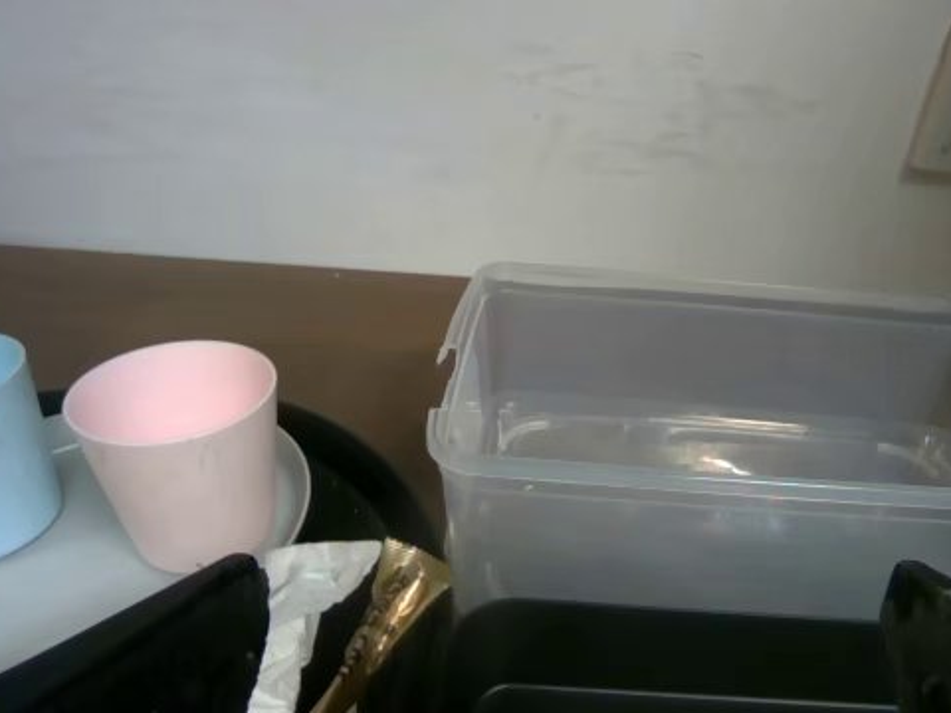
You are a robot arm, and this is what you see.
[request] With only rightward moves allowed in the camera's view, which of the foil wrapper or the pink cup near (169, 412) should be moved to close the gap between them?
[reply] the pink cup
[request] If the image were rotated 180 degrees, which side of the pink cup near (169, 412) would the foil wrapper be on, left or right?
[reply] left
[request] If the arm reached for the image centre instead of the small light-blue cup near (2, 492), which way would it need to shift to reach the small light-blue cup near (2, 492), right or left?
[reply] left
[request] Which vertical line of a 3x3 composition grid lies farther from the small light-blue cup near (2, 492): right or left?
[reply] right
